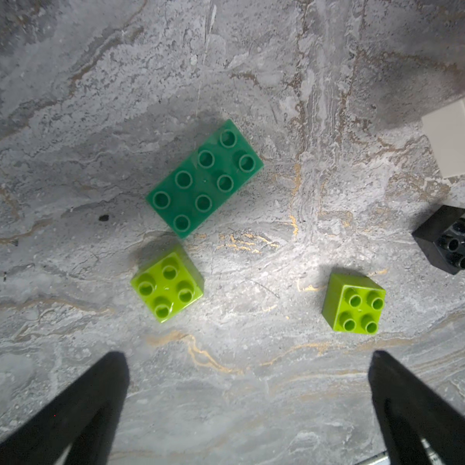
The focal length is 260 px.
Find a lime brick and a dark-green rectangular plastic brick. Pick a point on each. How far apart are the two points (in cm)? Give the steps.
Lime brick: at (356, 297), depth ≈ 16.9 cm
Dark-green rectangular plastic brick: at (224, 162), depth ≈ 14.3 cm
Offset across the image ≈ 11.2 cm
Depth offset = 16.9 − 14.3 = 2.6 cm
Distance = √(offset across the image² + depth offset²) = √(11.2² + 2.6²) = 11.5 cm
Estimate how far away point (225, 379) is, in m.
0.189
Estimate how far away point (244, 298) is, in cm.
17.9
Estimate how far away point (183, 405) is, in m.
0.189
